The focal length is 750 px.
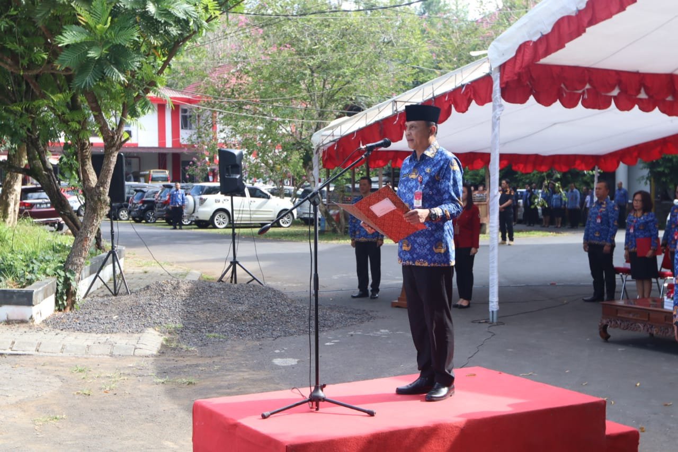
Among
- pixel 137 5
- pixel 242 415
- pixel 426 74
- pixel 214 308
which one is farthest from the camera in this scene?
pixel 426 74

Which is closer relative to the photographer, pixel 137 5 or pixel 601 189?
pixel 137 5

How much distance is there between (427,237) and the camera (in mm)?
4836

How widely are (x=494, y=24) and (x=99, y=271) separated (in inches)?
1192

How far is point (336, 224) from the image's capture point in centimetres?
2608

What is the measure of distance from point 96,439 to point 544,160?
13062mm

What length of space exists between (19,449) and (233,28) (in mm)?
24003

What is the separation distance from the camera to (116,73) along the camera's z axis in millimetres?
8477

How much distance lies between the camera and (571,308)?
36.7 feet

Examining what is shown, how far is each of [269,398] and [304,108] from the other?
20.2 meters

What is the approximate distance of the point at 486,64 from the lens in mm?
9664

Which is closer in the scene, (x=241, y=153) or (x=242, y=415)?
(x=242, y=415)

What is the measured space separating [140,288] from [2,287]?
317 centimetres

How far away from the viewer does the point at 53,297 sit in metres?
9.95

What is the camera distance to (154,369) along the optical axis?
7.66 m

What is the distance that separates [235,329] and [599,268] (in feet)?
19.0

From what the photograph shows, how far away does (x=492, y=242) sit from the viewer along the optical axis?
30.9 feet

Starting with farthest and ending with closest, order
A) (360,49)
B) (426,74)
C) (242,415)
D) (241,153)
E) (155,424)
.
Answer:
(426,74), (360,49), (241,153), (155,424), (242,415)

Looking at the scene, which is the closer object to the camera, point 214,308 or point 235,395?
point 235,395

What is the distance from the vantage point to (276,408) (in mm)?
4512

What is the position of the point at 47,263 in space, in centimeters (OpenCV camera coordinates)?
(-418, 53, 1073)

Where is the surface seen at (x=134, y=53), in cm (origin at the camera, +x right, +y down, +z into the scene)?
(-243, -205, 888)

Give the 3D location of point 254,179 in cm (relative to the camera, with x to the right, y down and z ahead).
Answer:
(-328, -181, 2903)
